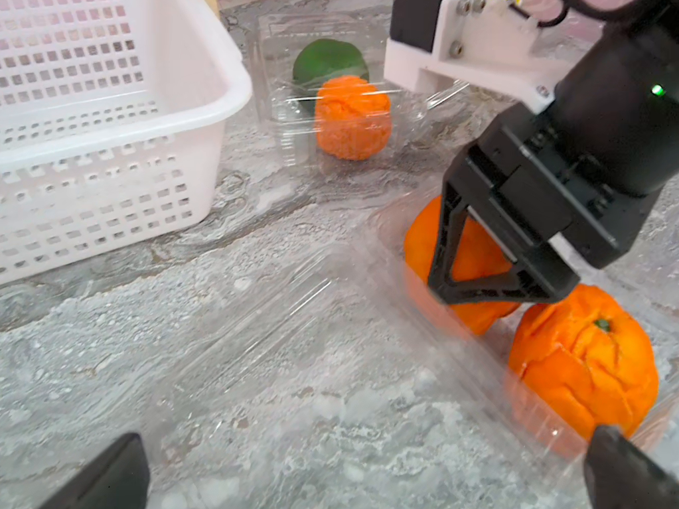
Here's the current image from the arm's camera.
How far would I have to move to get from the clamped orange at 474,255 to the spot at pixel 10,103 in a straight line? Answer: 42.0 cm
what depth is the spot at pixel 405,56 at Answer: 21.1 cm
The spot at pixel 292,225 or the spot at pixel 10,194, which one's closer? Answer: the spot at pixel 10,194
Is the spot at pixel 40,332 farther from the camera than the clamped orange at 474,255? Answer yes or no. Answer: yes
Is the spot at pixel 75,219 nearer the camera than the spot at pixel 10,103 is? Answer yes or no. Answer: yes
